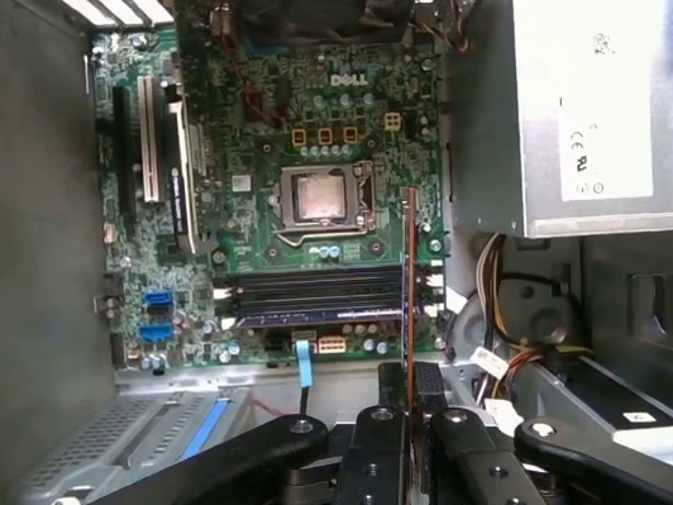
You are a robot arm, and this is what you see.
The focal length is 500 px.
- In the camera's frame, what displacement brings the motherboard seen at (258, 166) to where the processor chip seen at (320, 191) is? Give left/right, up/down and forward/back. Give it in inches.
- right: 1.8 inches, down: 0.7 inches, back: 0.1 inches
- Robot gripper fingers open to 0.9 inches: is the processor chip too wide to fit between them? Answer yes or no.
- yes
